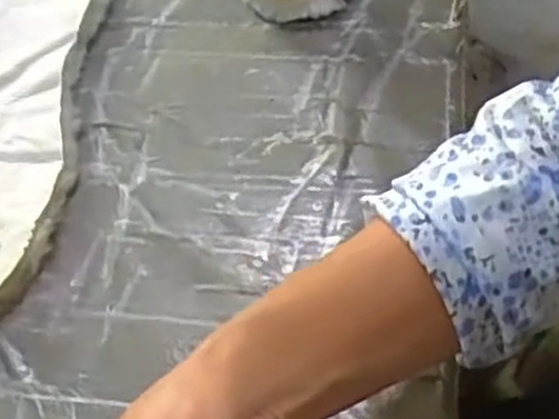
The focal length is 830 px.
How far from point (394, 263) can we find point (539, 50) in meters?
0.989

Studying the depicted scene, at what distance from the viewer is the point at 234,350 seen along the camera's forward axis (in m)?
0.283

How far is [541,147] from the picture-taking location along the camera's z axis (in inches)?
12.73

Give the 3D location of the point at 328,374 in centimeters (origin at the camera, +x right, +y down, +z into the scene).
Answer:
(1.8, 5.8, 29.9)

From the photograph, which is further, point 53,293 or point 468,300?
point 53,293

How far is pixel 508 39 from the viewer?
1.179 m

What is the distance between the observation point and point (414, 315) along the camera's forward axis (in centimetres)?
30.5

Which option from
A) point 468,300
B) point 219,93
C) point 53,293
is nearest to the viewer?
point 468,300

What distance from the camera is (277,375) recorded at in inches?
11.26

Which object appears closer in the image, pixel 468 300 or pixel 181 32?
pixel 468 300

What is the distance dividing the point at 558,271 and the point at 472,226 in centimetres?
3.9

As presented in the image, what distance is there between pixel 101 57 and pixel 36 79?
43 mm

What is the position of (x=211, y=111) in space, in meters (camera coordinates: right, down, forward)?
(-0.040, -0.058, 0.487)

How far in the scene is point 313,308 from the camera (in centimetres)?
29.7

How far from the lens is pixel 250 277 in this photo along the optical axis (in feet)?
1.411

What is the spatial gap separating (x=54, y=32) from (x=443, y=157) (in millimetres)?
289

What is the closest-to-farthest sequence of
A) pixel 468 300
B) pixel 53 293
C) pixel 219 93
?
pixel 468 300 → pixel 53 293 → pixel 219 93

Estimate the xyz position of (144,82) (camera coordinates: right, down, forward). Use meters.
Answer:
(-0.082, -0.078, 0.504)

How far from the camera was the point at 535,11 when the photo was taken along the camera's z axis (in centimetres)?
118.5

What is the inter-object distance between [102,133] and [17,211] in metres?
0.069

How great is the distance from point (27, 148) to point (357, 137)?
185 millimetres

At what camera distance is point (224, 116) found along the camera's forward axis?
1.589ft
